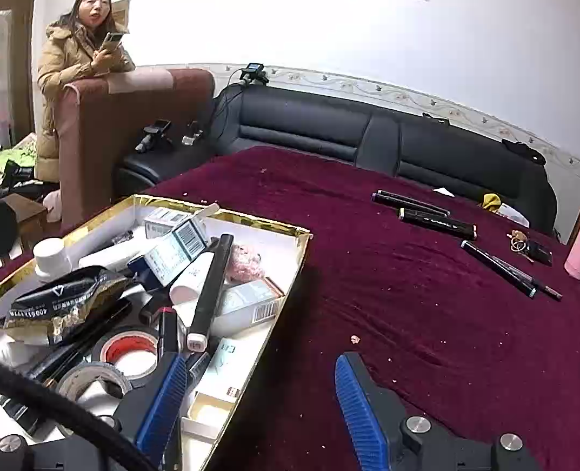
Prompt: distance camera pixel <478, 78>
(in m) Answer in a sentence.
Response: The z-distance from the camera to pixel <478, 78> is 1.356 meters.

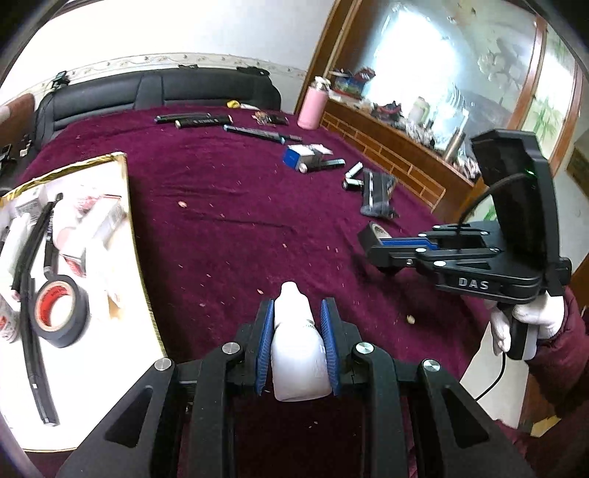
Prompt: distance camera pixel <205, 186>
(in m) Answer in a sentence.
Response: The z-distance from the camera to pixel <205, 186> is 0.285 meters.

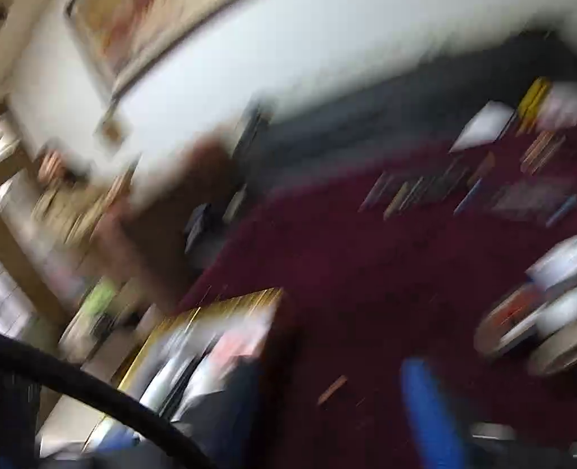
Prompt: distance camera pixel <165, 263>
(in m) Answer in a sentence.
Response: The z-distance from the camera to pixel <165, 263> is 1.486 meters.

